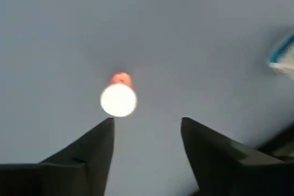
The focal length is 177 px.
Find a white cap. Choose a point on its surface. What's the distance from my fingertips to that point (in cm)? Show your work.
Where the fingertips would meet: at (152, 126), depth ≈ 10.9 cm
White cap: at (119, 99), depth ≈ 14.1 cm
Forward = object depth − fingertip depth = 14.1 − 10.9 = 3.2 cm
Right of the fingertips ≈ -2.4 cm
Down from the fingertips ≈ -1.7 cm
Straight-line distance = √(forward² + right² + down²) = √(3.2² + (-2.4)² + (-1.7)²) = 4.3 cm
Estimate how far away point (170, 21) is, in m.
0.179
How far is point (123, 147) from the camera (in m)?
0.226
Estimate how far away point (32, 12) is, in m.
0.176
